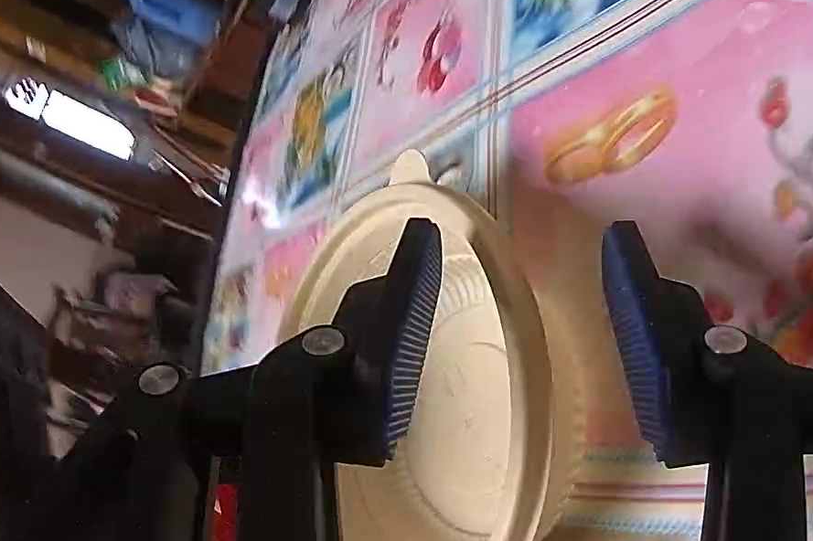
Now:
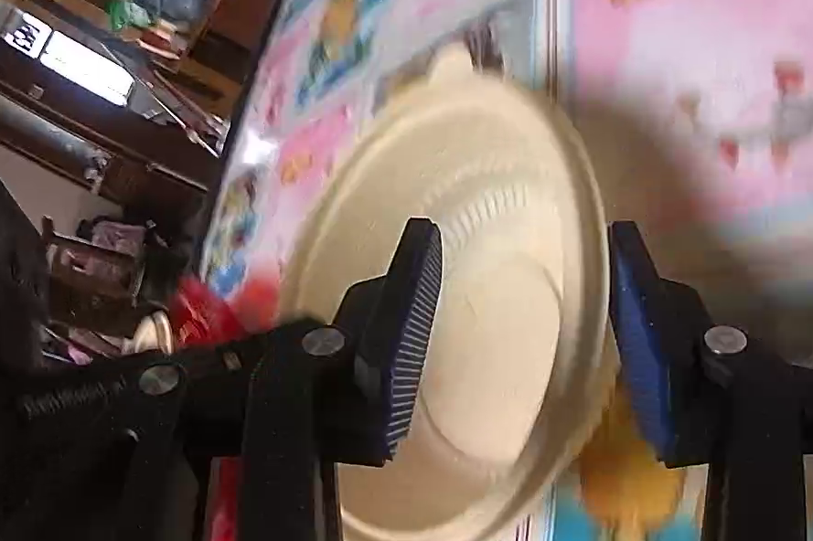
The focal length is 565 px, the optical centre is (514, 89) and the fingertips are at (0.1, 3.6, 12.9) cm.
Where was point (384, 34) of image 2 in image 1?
[346, 156]
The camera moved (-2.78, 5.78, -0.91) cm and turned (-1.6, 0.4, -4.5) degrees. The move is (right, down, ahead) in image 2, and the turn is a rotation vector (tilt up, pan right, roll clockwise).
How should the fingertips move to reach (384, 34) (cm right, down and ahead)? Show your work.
Same point in image 1: (346, 156)
Lens distortion: small
With the camera's turn undone = (346, 156) rotated by (1.6, -0.4, 4.5) degrees = (338, 127)
Disparity in y = 127 − 34 = 93 px
Pixels from centre = 127 − 89 = 38 px
Depth = (focal length × move down − pixels from centre × move ahead) / disparity = (565 × 5.78 − 38 × (-0.91)) / 93 = (3265.7 − (-34.58)) / 93 = 3300.28 / 93 = 35.5 cm
Right of the camera ≈ -8.3 cm
Down from the camera ≈ -3.6 cm
From the fingertips = (right, down, depth) − fingertips = (-8.3, -3.6, 35.5) − (0.1, 3.6, 12.9) = (-8.4, -7.2, 22.6) cm
Would the fingertips close on that exact spot? no
